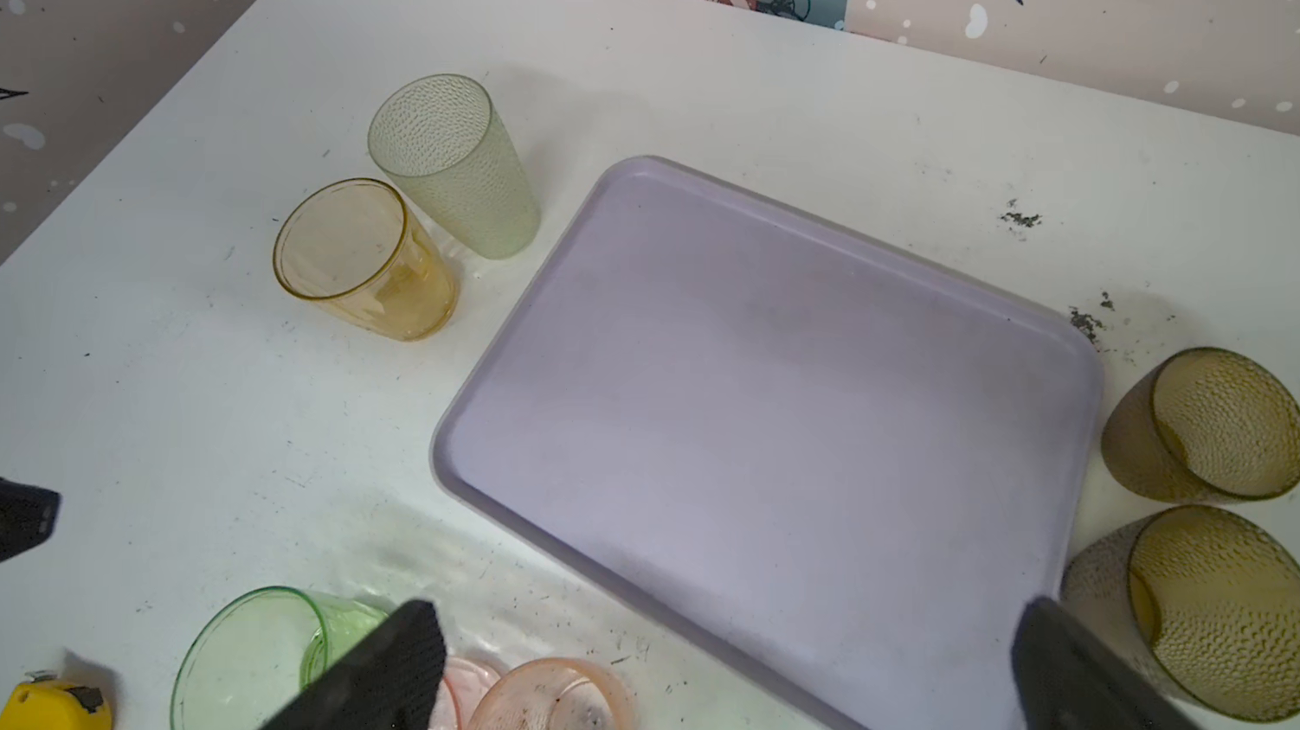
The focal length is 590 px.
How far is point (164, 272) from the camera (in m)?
0.471
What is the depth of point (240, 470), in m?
0.398
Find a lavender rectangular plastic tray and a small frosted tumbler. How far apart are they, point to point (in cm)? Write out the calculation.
Lavender rectangular plastic tray: pixel (774, 423), depth ≈ 38.4 cm
Small frosted tumbler: pixel (440, 145), depth ≈ 41.9 cm
Difference across the image ≈ 29.7 cm
Depth difference = 41.9 - 38.4 = 3.5 cm
Straight-line distance = √(difference across the image² + depth difference²) = √(29.7² + 3.5²) = 29.9 cm
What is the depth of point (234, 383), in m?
0.426
